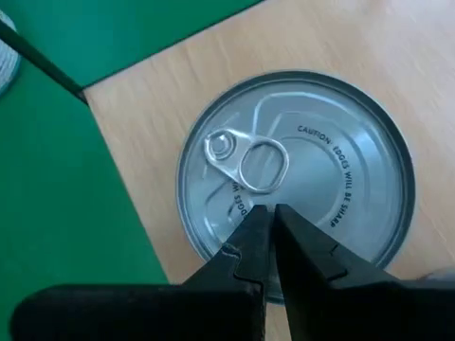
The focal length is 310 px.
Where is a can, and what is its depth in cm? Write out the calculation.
Location: (294, 143)
Edge pixels: (179, 162), (412, 172)
Span in the image = √((412 - 179)² + (172 - 162)²) = 233 px
Physical span ≈ 9.2 cm
Depth = focal length · physical span / span in the image = 310 · 9.2 / 233 = 12.2 cm
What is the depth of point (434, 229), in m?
0.133
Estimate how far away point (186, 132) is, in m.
0.149
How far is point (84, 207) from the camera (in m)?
0.189
